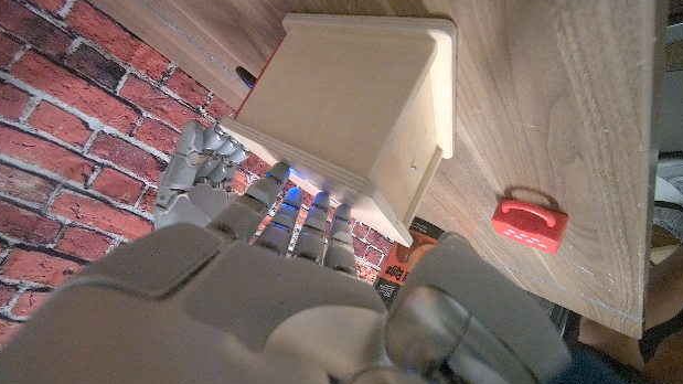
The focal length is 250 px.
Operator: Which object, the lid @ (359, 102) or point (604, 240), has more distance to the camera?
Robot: Probably point (604, 240).
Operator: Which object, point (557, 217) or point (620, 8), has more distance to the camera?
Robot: Probably point (557, 217).
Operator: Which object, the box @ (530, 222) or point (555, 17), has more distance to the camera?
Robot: Probably the box @ (530, 222).
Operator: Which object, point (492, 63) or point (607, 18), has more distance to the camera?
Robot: Probably point (492, 63).
